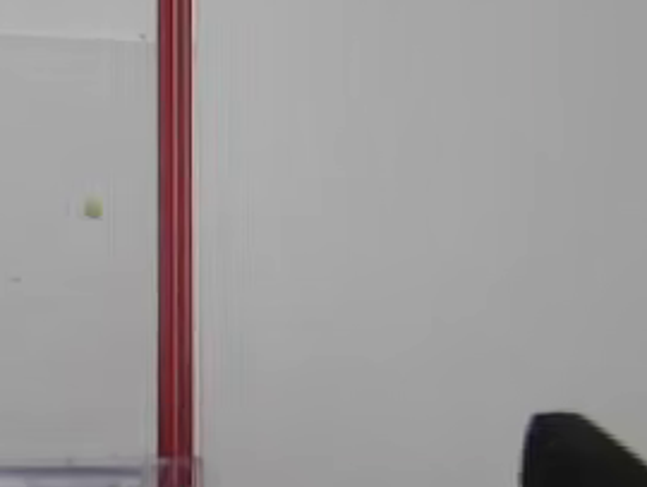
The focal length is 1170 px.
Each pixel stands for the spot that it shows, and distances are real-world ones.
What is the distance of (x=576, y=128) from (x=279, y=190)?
0.090m

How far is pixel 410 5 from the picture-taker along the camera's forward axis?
1.157ft

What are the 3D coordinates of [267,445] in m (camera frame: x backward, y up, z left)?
(-0.330, -0.056, 0.016)

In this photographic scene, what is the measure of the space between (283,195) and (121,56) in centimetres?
6.3

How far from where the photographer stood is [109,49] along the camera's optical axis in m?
0.336

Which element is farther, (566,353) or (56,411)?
(566,353)

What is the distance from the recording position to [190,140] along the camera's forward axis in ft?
1.104

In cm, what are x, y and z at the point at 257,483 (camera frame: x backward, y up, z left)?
(-32.8, -6.6, 1.8)

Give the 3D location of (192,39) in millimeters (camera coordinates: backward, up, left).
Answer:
(-341, 60, 38)

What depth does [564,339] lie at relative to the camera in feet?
1.138

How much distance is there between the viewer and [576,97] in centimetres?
35.7

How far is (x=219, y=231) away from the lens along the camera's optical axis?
1.098 ft

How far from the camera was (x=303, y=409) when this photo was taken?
1.091 ft

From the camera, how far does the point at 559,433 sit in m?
0.115

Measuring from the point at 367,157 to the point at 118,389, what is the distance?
9.8 cm

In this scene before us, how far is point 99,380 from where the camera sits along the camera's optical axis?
324 mm

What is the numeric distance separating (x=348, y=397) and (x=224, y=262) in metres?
0.051

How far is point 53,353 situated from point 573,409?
0.147 metres

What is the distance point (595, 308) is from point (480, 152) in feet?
0.180
